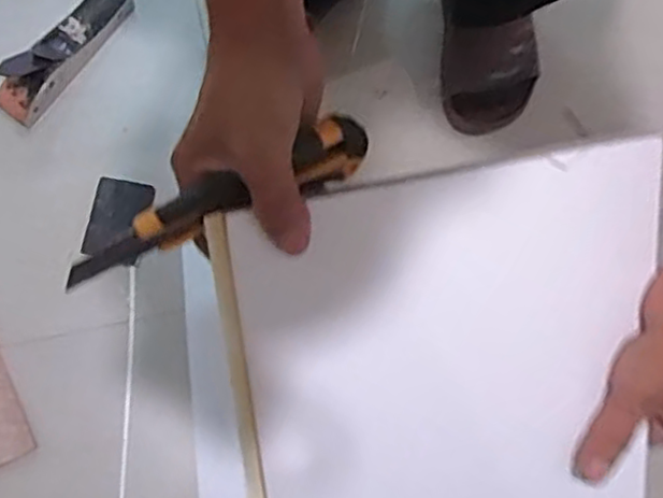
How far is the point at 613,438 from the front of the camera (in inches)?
19.07

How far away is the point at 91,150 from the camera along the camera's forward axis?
835 mm

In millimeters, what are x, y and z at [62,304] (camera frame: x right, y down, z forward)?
(-304, 63, 792)

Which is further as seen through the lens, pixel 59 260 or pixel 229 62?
pixel 59 260

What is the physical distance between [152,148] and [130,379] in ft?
0.89

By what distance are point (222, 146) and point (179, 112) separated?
1.716ft

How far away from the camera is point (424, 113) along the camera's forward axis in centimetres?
90.7

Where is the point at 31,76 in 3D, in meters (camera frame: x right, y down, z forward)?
(-0.351, -0.202, 0.809)

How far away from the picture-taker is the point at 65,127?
83.6 cm

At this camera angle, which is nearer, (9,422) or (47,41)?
(9,422)

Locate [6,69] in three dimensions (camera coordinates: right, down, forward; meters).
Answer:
(-0.369, -0.205, 0.781)

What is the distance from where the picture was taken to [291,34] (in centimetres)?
37.0

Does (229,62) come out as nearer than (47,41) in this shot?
Yes

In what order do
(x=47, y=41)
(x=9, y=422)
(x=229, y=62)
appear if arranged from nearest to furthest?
(x=229, y=62) → (x=9, y=422) → (x=47, y=41)

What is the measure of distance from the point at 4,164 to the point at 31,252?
11.5cm

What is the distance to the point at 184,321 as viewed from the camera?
2.694 feet

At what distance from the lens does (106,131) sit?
2.763 ft

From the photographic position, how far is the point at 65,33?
33.06 inches

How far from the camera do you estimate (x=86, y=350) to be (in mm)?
792

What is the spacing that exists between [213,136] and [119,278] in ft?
1.59

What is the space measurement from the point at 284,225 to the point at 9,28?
25.99 inches

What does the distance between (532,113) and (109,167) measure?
1.653 ft

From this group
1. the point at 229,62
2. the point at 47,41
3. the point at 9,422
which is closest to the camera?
the point at 229,62
